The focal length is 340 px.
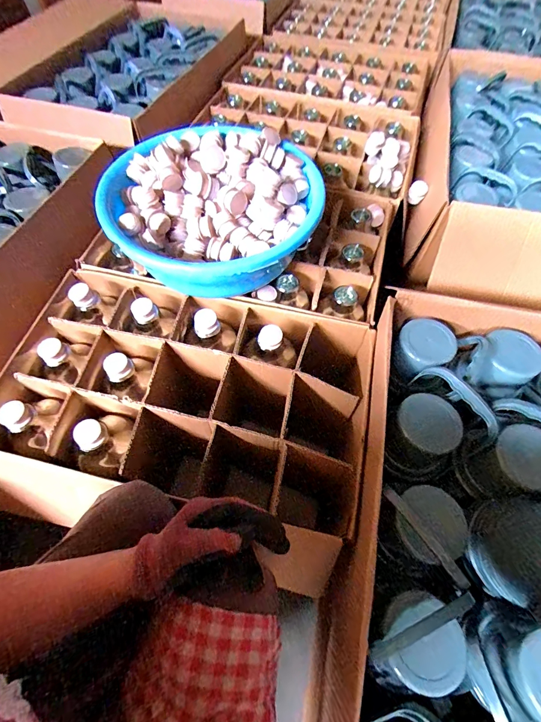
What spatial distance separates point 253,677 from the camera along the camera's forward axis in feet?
1.024

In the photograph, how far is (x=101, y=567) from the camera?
0.329 meters

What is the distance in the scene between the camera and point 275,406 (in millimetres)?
705

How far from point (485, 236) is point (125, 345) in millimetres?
739

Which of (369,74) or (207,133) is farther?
(369,74)

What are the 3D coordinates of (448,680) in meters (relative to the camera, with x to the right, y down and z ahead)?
(0.184, 0.329, 0.354)

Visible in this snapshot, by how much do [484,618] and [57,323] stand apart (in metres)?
0.785

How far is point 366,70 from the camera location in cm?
109.3

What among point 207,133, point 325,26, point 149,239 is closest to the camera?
point 149,239

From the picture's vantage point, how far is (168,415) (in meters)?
0.545

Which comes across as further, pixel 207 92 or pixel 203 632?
pixel 207 92

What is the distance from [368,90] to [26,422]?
124.3cm

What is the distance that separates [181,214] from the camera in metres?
0.604

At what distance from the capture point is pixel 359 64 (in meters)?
1.107

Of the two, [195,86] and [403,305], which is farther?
[195,86]

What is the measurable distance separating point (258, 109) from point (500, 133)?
0.661 metres

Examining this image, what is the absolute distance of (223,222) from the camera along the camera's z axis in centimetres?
58.7

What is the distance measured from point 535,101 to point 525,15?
526 mm

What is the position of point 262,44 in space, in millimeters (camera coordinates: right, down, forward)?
(-27, -1120, 1215)

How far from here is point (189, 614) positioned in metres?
0.324

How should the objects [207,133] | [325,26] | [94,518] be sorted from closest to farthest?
[94,518] → [207,133] → [325,26]

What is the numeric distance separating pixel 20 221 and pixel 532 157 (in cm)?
112.2

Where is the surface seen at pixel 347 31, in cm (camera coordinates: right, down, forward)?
(27.8, -118.6, 123.8)
